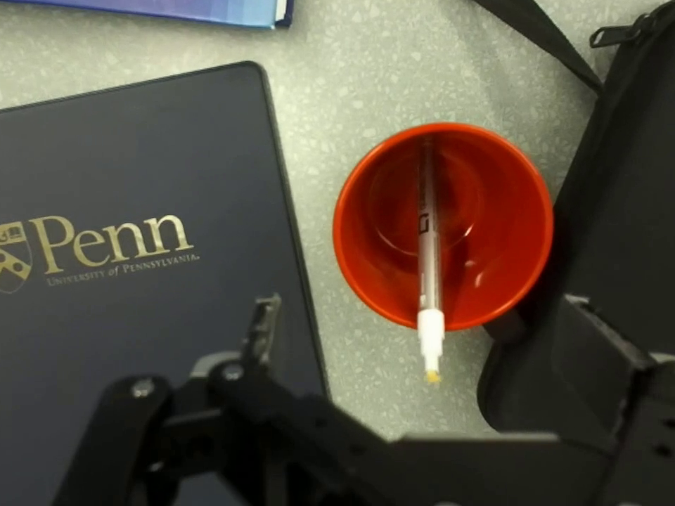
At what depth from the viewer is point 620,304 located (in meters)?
0.243

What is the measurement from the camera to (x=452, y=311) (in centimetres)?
23.0

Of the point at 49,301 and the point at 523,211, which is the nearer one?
the point at 523,211

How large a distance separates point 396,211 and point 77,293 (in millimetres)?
196

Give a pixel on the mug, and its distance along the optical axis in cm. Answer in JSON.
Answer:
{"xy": [516, 228], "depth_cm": 23.6}

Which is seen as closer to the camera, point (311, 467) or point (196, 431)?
point (311, 467)

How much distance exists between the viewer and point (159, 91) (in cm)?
28.2

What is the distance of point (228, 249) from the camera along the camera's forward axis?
0.303m

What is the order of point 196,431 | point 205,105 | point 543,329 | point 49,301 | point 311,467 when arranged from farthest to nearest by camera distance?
point 49,301 → point 205,105 → point 543,329 → point 196,431 → point 311,467

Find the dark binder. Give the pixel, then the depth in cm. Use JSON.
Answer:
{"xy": [87, 309], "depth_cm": 30.9}

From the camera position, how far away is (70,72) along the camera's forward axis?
0.293 meters

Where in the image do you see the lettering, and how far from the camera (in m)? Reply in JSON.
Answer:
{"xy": [114, 240], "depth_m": 0.300}

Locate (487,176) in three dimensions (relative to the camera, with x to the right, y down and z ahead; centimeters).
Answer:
(7.6, -3.9, 26.4)

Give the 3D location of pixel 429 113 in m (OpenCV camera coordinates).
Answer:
(0.050, -0.076, 0.284)

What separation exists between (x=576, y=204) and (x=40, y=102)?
0.286m

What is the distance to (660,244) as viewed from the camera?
9.24 inches

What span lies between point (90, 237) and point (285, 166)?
122 millimetres

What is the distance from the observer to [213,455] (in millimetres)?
115

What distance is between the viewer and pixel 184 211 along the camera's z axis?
29.7 centimetres
